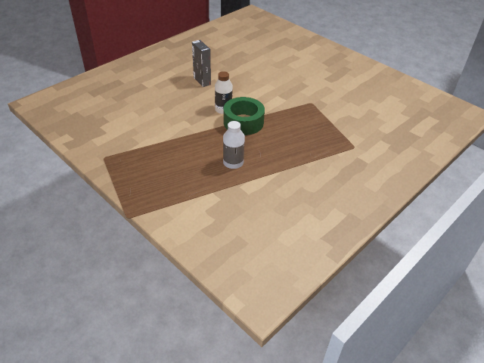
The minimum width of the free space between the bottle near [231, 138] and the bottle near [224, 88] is 182 mm.
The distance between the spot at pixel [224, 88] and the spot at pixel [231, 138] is 231 mm.
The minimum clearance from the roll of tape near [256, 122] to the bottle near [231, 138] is 84 mm.
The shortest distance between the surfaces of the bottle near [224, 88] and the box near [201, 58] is 103 mm.
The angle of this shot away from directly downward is 46 deg.
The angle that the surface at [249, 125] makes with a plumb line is 0 deg.
